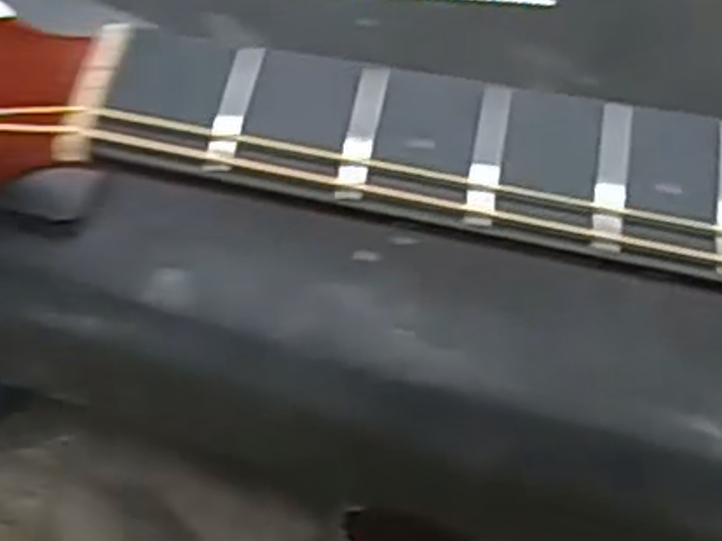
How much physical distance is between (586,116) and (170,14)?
17.8 cm

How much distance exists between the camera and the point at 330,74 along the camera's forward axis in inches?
11.82

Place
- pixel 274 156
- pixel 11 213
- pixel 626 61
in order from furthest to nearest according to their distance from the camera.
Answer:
pixel 626 61 → pixel 11 213 → pixel 274 156

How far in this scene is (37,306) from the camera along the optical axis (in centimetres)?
34.5

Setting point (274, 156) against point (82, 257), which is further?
point (82, 257)

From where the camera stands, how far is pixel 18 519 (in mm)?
502

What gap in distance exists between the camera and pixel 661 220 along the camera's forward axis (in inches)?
11.28

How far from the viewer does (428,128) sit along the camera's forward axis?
0.295m

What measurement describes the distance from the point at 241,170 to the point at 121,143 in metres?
0.033

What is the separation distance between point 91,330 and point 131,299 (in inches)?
0.64

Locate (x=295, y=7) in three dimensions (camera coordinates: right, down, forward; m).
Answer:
(-0.025, -0.098, 0.419)

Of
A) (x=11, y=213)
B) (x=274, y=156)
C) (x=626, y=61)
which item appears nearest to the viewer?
(x=274, y=156)

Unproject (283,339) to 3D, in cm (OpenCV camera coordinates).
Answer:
(-2.5, 2.2, 35.7)

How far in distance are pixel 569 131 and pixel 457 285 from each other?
0.291 ft

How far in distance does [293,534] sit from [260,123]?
78.5cm

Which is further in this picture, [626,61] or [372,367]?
[626,61]

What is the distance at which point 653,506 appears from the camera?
362mm

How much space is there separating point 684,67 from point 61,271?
23.6cm

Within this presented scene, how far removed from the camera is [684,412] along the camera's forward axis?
36.4cm

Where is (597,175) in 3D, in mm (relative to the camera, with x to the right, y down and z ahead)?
(58, -24, 289)

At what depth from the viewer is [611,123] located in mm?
299

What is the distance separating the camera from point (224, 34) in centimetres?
41.1
